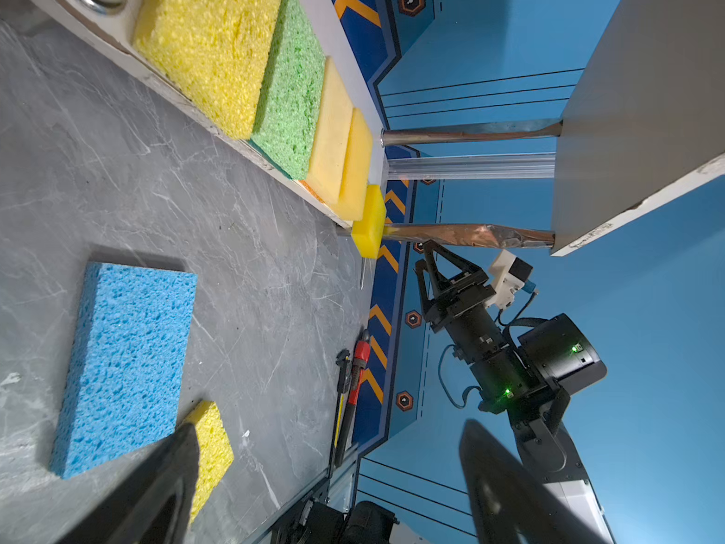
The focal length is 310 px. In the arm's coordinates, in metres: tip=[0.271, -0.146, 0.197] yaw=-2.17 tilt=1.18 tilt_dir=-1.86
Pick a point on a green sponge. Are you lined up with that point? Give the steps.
Green sponge: at (293, 72)
Where the gripper would land if lowered straight down: (4, 339)
Gap right in the image ≈ 0.156 m
Gap up in the image ≈ 0.160 m
Image right, in the arm's axes = (cos(yaw), sin(yaw)) = (cos(-2.17), sin(-2.17)) = (-0.564, -0.826)
Image up, in the arm's axes = (-sin(yaw), cos(yaw)) = (0.826, -0.564)
Move = gap right * image right + gap up * image up = 0.156 * (-0.564, -0.826) + 0.160 * (0.826, -0.564) = (0.044, -0.219) m
Target = tip + move = (0.271, -0.146) + (0.044, -0.219) = (0.315, -0.365) m
Length of the move = sqrt(0.044^2 + (-0.219)^2) = 0.223 m
Lined up (within 0.02 m)? 0.223 >= 0.02, so no
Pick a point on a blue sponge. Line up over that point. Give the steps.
Blue sponge: at (136, 302)
Where the gripper would land if lowered straight down: (4, 339)
Gap right in the image ≈ 0.060 m
Gap up in the image ≈ 0.004 m
Image right, in the arm's axes = (cos(yaw), sin(yaw)) = (cos(-2.17), sin(-2.17)) = (-0.564, -0.826)
Image up, in the arm's axes = (-sin(yaw), cos(yaw)) = (0.826, -0.564)
Move = gap right * image right + gap up * image up = 0.060 * (-0.564, -0.826) + 0.004 * (0.826, -0.564) = (-0.031, -0.052) m
Target = tip + move = (0.271, -0.146) + (-0.031, -0.052) = (0.240, -0.198) m
Length of the move = sqrt((-0.031)^2 + (-0.052)^2) = 0.061 m
Lined up already (within 0.02 m)? 0.061 >= 0.02, so no
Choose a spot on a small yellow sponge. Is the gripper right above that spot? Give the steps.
Small yellow sponge: at (217, 455)
Where the gripper would land if lowered straight down: (4, 339)
Gap right in the image ≈ 0.125 m
Gap up in the image ≈ -0.156 m
Image right, in the arm's axes = (cos(yaw), sin(yaw)) = (cos(-2.17), sin(-2.17)) = (-0.564, -0.826)
Image up, in the arm's axes = (-sin(yaw), cos(yaw)) = (0.826, -0.564)
Move = gap right * image right + gap up * image up = 0.125 * (-0.564, -0.826) + (-0.156) * (0.826, -0.564) = (-0.199, -0.015) m
Target = tip + move = (0.271, -0.146) + (-0.199, -0.015) = (0.072, -0.161) m
Length of the move = sqrt((-0.199)^2 + (-0.015)^2) = 0.200 m
Lined up (within 0.02 m)? 0.200 >= 0.02, so no
